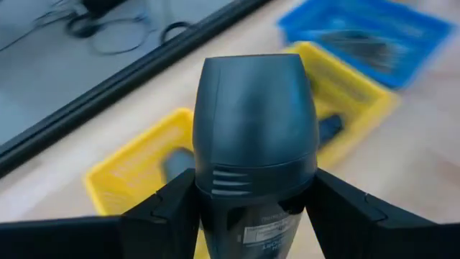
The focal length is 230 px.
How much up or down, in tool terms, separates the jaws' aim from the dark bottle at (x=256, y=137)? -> 2.9 cm up
